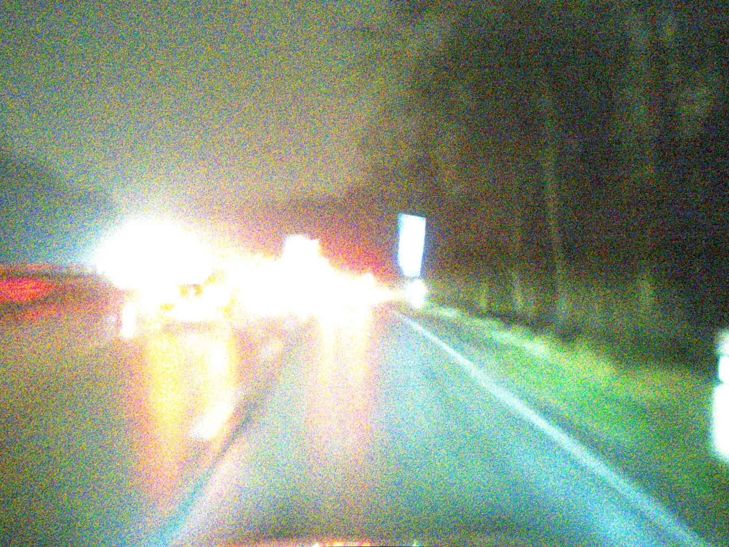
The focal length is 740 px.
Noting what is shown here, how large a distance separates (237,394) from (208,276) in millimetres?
8242

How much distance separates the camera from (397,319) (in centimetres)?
3305

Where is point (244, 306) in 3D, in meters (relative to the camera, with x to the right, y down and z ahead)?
(-2.71, 0.70, 16.68)

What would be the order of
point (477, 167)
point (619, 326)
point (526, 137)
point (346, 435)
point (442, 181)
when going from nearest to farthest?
point (346, 435) → point (619, 326) → point (526, 137) → point (442, 181) → point (477, 167)

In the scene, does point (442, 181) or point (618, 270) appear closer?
point (618, 270)

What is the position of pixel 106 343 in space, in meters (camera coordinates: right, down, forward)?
(-4.73, 1.23, 13.55)

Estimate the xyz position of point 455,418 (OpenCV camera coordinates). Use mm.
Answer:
(913, 1379, 7340)

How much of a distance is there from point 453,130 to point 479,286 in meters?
8.41

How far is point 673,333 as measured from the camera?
18004mm

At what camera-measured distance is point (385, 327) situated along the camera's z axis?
32934 mm

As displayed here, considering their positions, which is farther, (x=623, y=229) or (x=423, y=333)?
(x=423, y=333)

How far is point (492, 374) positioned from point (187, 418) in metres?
4.71

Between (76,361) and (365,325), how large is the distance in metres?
22.0

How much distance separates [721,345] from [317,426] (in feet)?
11.8

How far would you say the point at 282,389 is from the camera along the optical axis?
8899 mm

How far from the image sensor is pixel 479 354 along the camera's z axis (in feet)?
41.3

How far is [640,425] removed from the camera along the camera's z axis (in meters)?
6.89

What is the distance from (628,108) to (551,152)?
272 inches

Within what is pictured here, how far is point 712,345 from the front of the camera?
600 cm

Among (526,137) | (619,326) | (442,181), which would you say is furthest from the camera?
(442,181)

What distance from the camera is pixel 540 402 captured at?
8170 mm

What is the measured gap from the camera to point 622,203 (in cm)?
1892

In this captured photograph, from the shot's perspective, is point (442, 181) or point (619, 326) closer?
point (619, 326)
